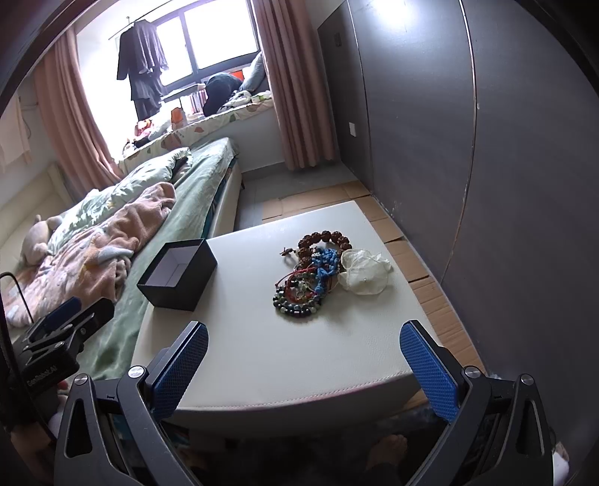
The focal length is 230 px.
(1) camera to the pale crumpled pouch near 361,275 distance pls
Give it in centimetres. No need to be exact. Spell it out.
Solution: thirty centimetres
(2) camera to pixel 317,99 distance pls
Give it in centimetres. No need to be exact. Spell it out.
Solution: one hundred thirty-eight centimetres
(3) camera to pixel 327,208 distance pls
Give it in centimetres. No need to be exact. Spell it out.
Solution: forty-seven centimetres
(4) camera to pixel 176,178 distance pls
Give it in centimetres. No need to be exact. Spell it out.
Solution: ninety centimetres
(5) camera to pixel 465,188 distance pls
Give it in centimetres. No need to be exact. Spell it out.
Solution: fifty centimetres
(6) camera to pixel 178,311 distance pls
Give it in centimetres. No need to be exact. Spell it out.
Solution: thirty-four centimetres
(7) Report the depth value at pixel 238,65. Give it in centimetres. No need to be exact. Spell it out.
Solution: one hundred eighty-three centimetres
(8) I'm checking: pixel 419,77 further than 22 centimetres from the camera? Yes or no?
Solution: yes
